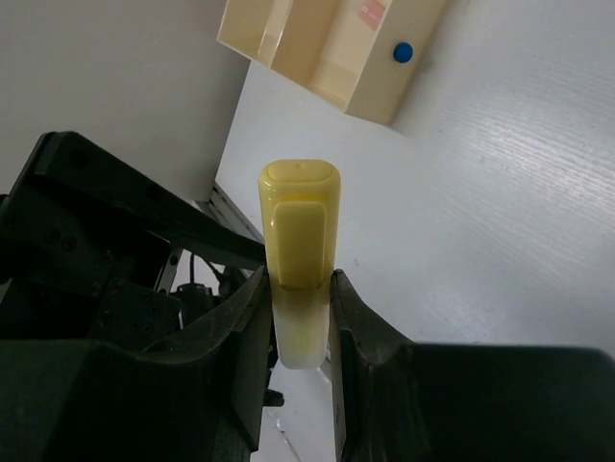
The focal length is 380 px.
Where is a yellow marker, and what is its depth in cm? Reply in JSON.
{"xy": [300, 190], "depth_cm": 10.7}
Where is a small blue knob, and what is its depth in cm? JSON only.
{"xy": [405, 52], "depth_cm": 37.2}
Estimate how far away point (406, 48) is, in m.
0.371
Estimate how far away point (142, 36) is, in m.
0.585
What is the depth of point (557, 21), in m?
0.306
